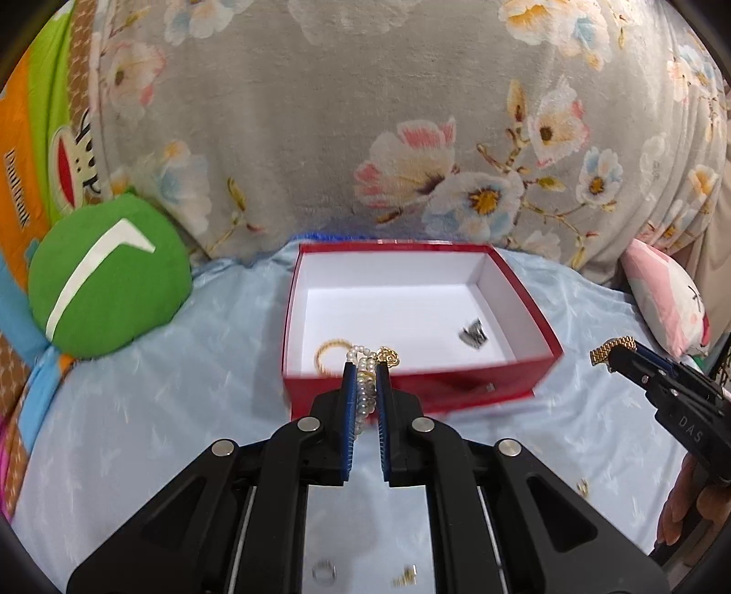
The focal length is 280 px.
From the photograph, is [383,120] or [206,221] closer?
[383,120]

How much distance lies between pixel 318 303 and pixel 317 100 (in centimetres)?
33.1

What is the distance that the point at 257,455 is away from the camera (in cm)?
7.0

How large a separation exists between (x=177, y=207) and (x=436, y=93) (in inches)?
19.74

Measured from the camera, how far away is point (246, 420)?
0.287 metres

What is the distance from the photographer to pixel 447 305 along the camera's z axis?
1.527 feet

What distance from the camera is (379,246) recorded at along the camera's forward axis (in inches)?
17.37

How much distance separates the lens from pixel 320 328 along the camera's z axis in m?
0.413

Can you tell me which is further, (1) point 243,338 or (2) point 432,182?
(2) point 432,182

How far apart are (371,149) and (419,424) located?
44.8 centimetres

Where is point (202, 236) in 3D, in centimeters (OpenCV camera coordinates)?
(-32.7, -12.1, 48.8)

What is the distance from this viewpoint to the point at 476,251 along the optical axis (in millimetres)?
461

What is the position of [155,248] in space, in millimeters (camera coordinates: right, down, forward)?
(-384, -88, 404)

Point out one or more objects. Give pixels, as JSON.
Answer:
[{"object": "gold ring", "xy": [330, 352]}]

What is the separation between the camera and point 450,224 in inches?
21.69

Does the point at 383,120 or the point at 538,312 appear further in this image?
the point at 383,120

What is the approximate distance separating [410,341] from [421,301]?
0.094 metres

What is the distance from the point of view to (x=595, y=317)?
0.485 meters
